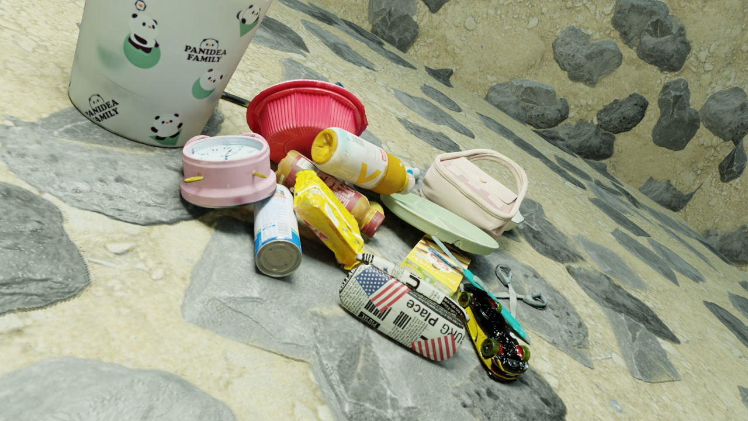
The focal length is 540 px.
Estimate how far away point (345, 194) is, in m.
0.783
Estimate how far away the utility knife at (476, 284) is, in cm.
81.7
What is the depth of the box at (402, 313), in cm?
65.5
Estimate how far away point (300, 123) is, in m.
0.816
